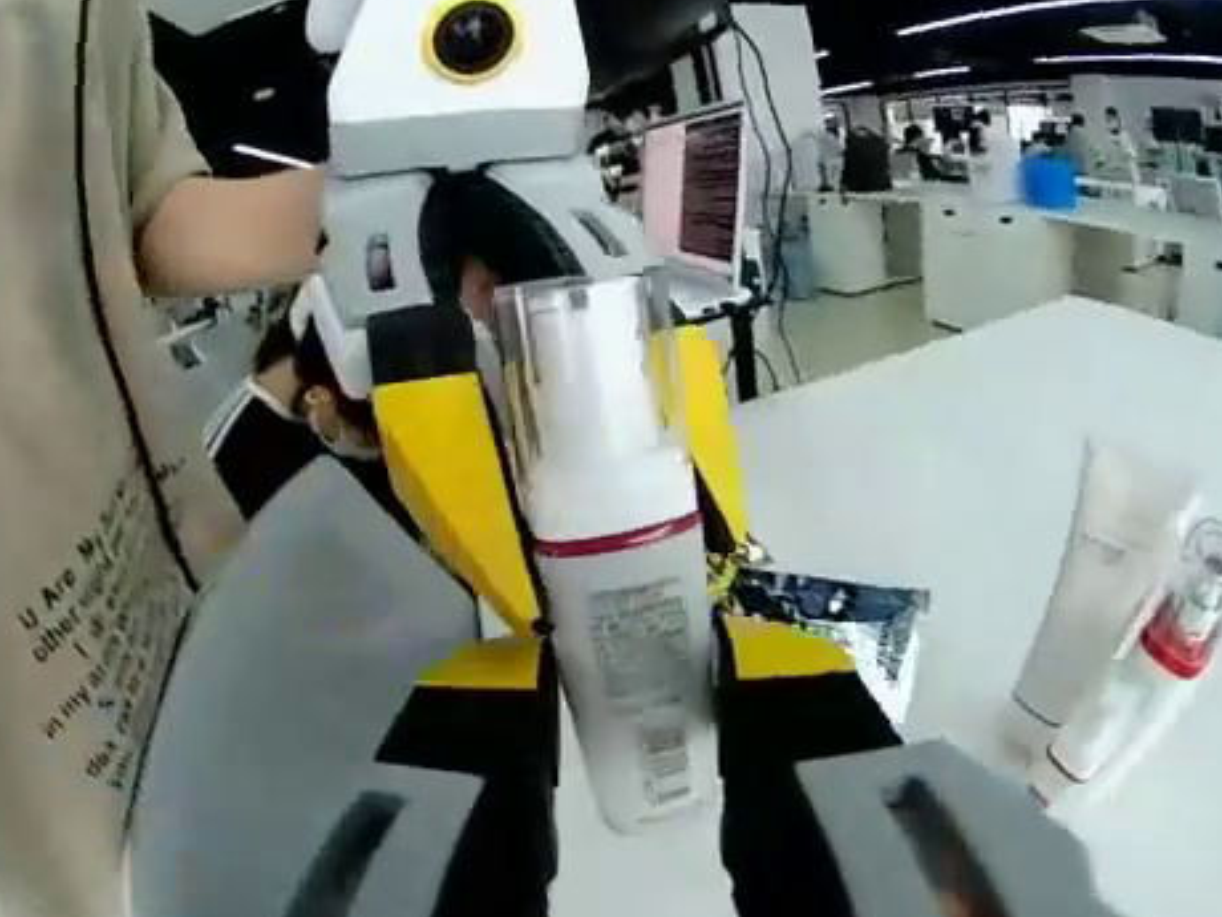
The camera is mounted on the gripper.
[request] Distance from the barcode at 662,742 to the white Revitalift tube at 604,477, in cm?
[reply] 5.5 centimetres
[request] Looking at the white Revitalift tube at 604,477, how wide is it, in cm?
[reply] 2.8 centimetres
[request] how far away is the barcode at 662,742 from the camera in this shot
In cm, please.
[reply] 9.0 centimetres
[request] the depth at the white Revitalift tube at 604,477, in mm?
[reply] 85 millimetres
